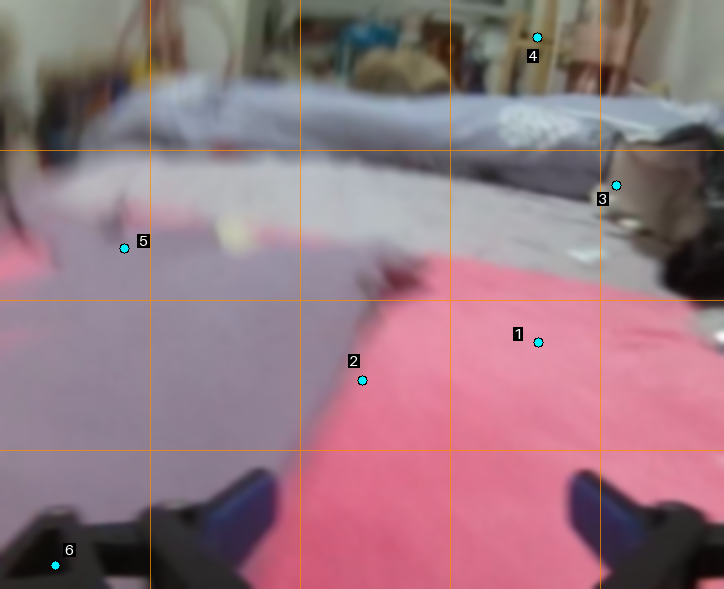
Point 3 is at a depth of 0.83 metres.
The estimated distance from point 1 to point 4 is 2.24 metres.
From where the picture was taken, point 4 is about 2.20 metres away.
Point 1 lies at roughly 0.46 metres from the camera.
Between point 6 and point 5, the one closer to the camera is point 6.
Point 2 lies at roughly 0.36 metres from the camera.
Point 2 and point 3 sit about 0.68 metres from each other.
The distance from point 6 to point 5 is 0.55 metres.
